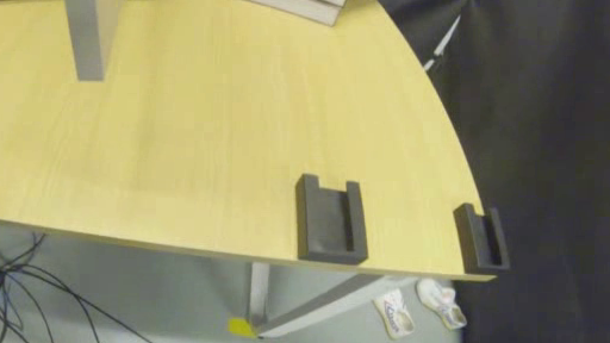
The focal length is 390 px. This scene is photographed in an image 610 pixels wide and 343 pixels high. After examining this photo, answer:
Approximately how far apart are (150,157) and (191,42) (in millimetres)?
182

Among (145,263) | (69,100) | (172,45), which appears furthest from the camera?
(145,263)

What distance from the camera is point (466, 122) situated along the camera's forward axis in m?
0.985

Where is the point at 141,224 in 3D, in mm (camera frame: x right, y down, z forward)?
(-106, 39, 230)

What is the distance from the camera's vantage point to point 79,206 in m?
0.220

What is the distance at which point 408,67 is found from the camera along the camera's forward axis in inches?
19.17

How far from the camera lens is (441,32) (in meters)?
0.976

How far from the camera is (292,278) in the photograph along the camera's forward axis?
1000mm

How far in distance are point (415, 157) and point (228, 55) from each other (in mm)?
217

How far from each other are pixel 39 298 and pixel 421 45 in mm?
1266

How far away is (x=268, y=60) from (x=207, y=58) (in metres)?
0.065

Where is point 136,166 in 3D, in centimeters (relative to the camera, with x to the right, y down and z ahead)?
(-11.9, -0.6, 25.5)

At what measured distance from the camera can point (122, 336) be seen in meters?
0.733

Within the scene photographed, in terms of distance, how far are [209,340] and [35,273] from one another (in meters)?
0.478

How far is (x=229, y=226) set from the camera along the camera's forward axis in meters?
0.253

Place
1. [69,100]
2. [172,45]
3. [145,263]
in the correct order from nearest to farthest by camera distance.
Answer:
[69,100] → [172,45] → [145,263]

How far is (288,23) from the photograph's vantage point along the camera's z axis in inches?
18.28

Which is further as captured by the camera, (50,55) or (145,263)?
(145,263)

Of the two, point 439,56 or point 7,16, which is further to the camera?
point 439,56

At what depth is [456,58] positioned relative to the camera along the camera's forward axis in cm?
99.3

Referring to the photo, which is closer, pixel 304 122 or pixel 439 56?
pixel 304 122

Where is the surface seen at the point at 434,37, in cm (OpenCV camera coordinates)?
(40.0, -42.3, 99.0)

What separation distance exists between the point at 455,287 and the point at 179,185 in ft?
3.834
